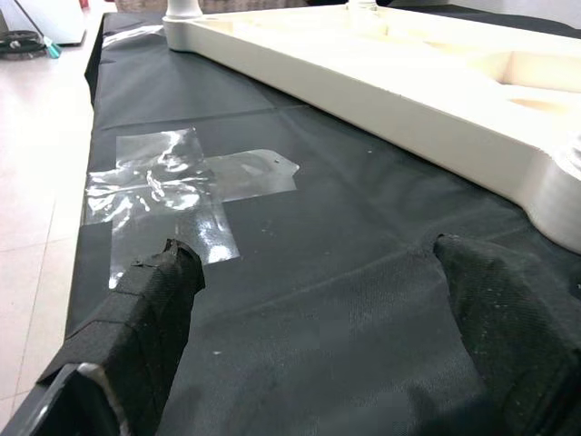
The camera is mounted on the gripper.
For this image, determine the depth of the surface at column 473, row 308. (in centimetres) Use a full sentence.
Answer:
Relative to the camera, the surface at column 473, row 308 sits at a depth of 8.6 centimetres.
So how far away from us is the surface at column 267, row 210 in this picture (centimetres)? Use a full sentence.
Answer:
The surface at column 267, row 210 appears at a camera distance of 21.5 centimetres.
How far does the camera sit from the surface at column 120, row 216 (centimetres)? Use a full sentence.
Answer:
The estimated depth of the surface at column 120, row 216 from the camera is 20.6 centimetres.
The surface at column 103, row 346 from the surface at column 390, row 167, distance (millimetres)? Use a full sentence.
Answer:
Measured point to point, the surface at column 103, row 346 and the surface at column 390, row 167 are 224 millimetres apart.
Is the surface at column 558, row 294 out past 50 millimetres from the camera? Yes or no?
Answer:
Yes.
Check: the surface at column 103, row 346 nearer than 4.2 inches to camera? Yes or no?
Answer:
Yes.
